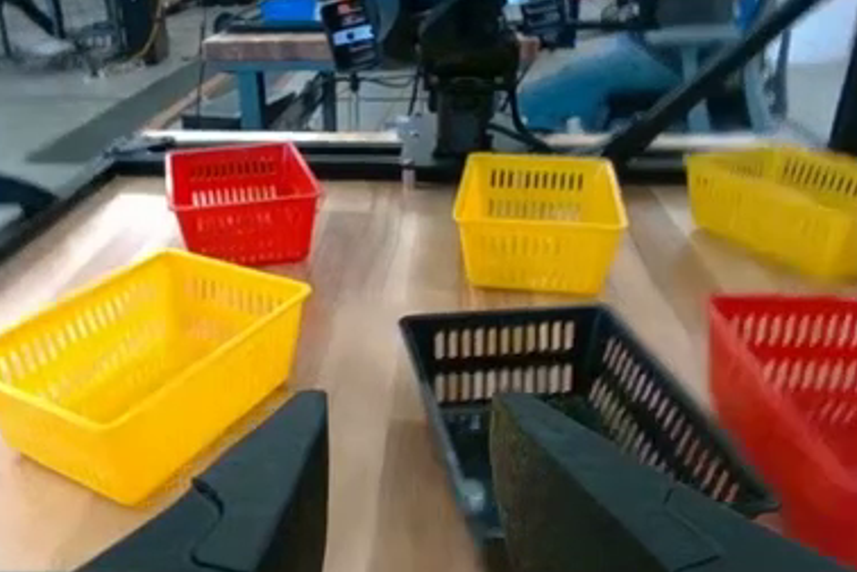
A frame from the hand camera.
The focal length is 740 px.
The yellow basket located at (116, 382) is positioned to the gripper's left.
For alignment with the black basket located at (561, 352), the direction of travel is right.
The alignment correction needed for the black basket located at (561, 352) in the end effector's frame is 10.1 centimetres to the right and 10.6 centimetres down.
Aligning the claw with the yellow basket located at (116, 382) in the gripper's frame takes 14.8 centimetres to the left and 13.5 centimetres down.
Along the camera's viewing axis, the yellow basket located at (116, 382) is 42.7 centimetres out.
